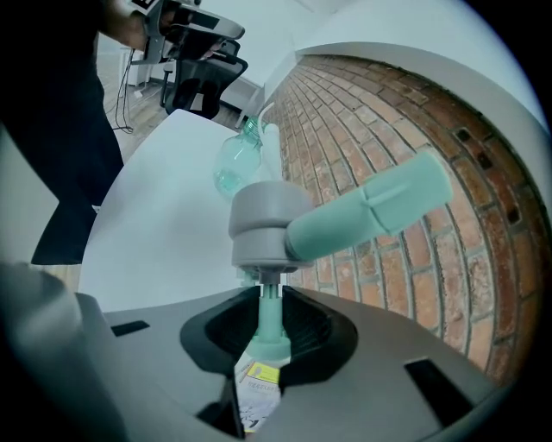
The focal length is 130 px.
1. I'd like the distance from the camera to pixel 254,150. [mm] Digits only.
308
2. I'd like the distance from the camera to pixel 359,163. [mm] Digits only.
317
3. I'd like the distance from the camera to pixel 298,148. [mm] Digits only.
586
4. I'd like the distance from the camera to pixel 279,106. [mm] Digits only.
1029
